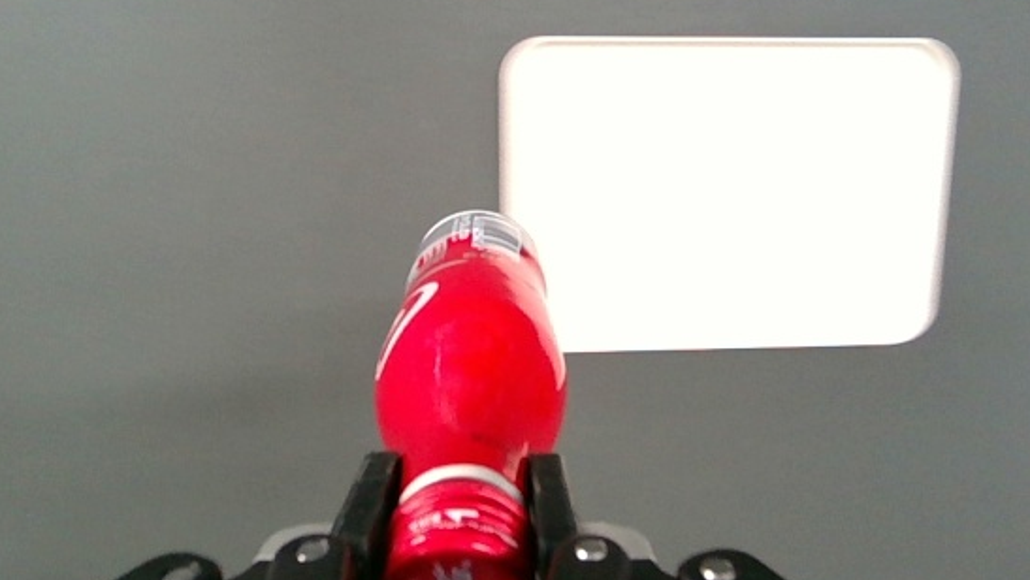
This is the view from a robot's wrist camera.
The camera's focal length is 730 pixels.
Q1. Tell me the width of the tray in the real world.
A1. 26.6 cm

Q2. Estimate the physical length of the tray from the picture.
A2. 39.4 cm

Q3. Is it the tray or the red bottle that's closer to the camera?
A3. the red bottle

